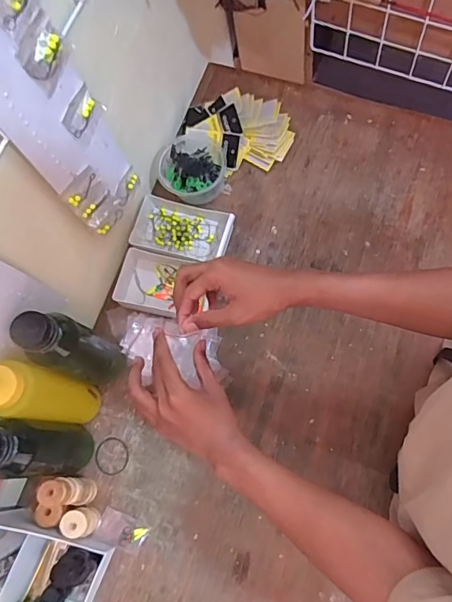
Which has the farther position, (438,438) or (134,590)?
(134,590)

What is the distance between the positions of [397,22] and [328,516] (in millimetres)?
704

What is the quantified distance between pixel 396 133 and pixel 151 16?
0.40m

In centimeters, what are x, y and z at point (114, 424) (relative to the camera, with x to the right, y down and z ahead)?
(-14.4, 17.9, 64.5)

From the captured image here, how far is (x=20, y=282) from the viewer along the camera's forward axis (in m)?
0.52

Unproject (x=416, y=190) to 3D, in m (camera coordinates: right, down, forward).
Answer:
(0.311, -0.170, 0.686)

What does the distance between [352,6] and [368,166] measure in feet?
0.76

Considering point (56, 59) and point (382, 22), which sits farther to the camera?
point (382, 22)

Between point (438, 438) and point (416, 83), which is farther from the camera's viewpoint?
point (416, 83)

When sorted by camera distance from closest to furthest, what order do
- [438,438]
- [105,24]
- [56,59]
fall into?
[438,438], [56,59], [105,24]

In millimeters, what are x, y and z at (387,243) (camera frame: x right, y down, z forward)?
(256, -84, 666)

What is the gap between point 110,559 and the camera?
585 mm

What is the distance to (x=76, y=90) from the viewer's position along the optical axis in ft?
1.64

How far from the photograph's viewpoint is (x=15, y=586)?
0.55 metres

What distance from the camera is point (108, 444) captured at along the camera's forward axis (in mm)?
637

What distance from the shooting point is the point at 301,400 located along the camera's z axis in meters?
0.61

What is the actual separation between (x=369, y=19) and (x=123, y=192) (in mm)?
463

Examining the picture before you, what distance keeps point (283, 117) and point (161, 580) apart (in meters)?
0.69

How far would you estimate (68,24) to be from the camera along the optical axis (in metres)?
0.51

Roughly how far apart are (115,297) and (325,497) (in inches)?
16.34

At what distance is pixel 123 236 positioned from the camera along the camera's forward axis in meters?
0.67

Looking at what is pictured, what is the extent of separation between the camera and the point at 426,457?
1.183 feet

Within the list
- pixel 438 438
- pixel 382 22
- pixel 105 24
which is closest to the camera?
pixel 438 438
